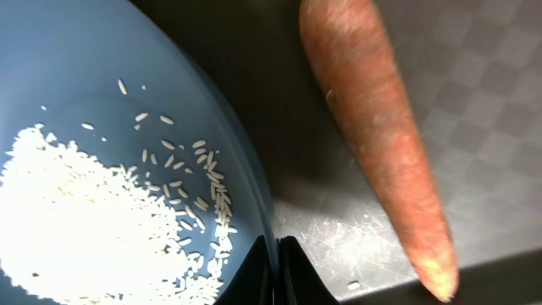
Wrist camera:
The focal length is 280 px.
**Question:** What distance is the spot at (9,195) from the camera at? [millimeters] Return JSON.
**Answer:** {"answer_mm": 148}

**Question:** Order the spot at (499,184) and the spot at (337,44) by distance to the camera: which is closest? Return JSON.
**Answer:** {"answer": "spot at (337,44)"}

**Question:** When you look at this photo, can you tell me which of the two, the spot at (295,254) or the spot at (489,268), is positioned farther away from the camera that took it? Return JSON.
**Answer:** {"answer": "spot at (489,268)"}

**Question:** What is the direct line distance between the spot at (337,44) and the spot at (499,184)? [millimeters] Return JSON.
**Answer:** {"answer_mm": 90}

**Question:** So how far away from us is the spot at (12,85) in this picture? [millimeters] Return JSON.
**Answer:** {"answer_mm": 129}

